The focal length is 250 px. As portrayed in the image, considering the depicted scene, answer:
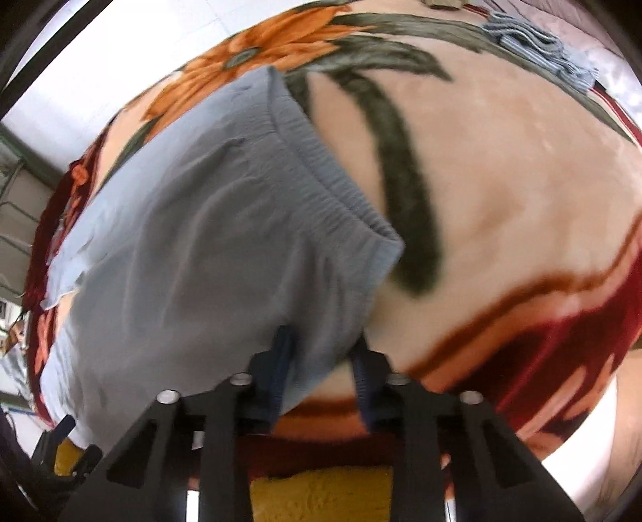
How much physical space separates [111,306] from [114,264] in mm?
40

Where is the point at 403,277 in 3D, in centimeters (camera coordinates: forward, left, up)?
(12.0, -4.1, -0.4)

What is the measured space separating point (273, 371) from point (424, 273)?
0.085m

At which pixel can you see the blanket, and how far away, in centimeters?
[502,181], 11.3 centimeters

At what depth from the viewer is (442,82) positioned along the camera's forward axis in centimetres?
13.2

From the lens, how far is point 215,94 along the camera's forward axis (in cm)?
20.1

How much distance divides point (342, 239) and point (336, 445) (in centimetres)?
11.3

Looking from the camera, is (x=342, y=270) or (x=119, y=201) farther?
(x=119, y=201)

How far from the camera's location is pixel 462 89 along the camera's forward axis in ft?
0.417

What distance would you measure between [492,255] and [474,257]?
0.036 feet

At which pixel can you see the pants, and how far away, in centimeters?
(201, 241), 13.7 centimeters

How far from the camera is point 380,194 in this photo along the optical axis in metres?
0.130

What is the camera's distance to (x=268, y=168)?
0.451ft

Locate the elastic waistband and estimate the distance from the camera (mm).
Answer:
(333, 189), 127 mm

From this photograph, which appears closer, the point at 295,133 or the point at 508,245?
the point at 508,245

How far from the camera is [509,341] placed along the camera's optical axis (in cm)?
9.8

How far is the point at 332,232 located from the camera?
0.121 meters

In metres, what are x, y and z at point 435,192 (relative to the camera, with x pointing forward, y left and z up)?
(0.123, -0.064, 0.043)

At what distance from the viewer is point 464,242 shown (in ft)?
0.376

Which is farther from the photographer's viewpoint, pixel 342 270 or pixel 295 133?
pixel 295 133
